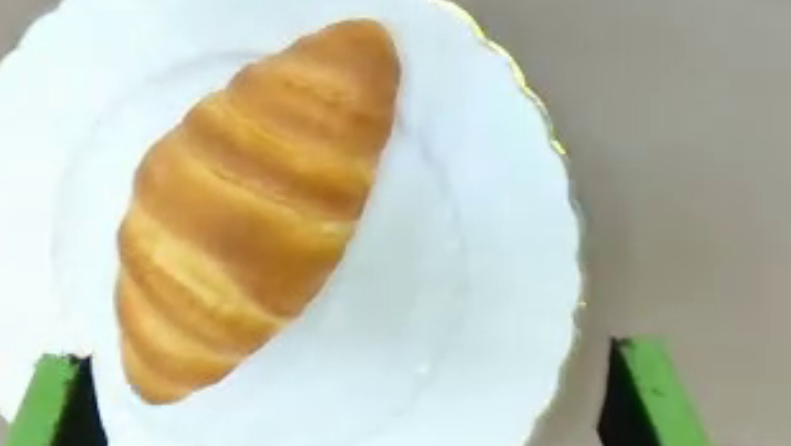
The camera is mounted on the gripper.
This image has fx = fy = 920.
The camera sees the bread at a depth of 265 mm.
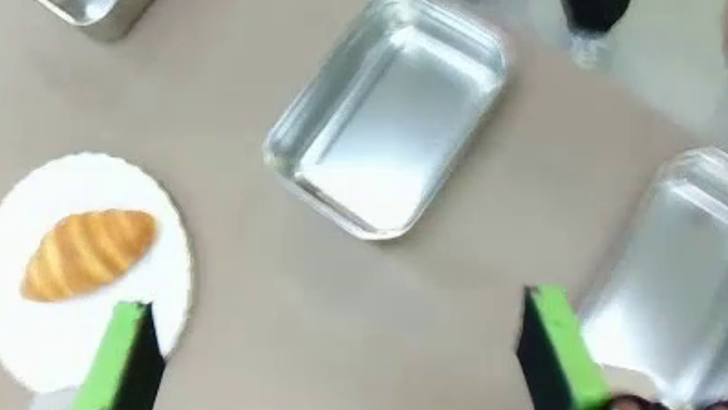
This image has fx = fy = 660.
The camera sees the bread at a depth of 520 mm.
